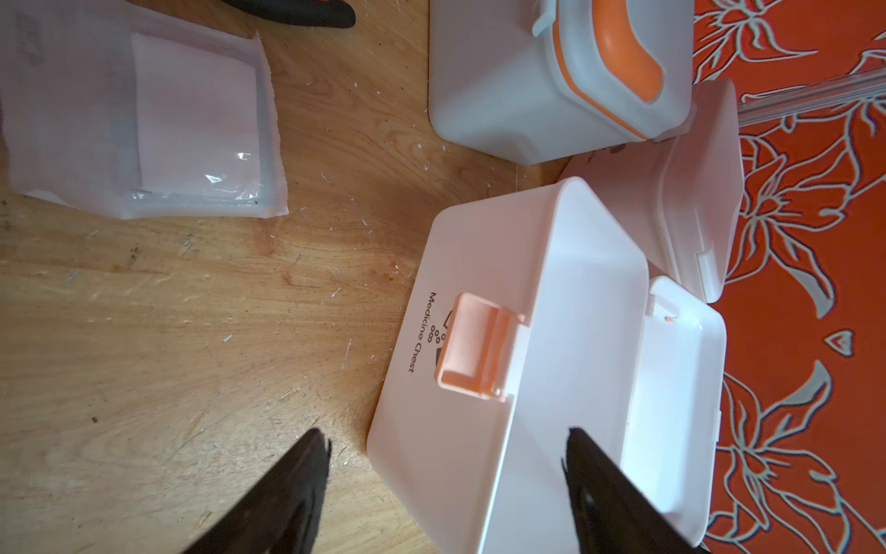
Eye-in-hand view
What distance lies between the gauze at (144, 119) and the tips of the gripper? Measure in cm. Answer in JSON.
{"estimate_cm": 20.3}

